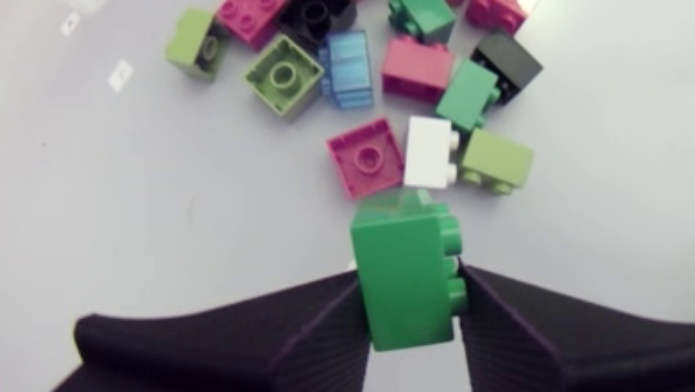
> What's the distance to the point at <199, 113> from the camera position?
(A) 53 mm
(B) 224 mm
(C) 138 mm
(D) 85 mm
B
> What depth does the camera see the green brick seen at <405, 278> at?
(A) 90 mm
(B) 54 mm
A
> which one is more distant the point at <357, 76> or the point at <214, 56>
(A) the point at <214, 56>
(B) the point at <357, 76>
A
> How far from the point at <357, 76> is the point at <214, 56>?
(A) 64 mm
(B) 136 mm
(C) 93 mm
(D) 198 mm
C
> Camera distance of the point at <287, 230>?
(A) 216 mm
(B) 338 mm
A
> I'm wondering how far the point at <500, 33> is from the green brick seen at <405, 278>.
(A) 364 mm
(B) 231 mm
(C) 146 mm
C
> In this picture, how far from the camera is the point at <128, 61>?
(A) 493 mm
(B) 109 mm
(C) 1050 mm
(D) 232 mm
D
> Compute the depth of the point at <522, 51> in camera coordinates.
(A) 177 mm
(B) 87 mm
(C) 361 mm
A
